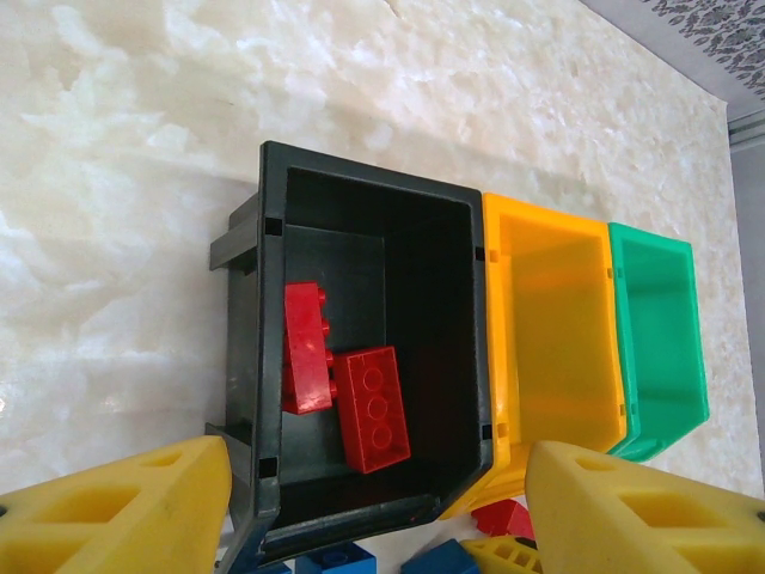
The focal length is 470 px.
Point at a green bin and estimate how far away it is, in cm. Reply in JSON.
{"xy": [658, 307], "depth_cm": 38.9}
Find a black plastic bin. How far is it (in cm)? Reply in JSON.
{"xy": [389, 242], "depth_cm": 29.8}
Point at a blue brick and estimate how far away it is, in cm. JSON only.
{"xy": [452, 553], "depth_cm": 28.3}
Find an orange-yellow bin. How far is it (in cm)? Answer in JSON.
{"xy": [554, 352], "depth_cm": 33.4}
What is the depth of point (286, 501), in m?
0.234
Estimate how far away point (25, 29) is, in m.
0.211
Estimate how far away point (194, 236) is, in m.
0.241
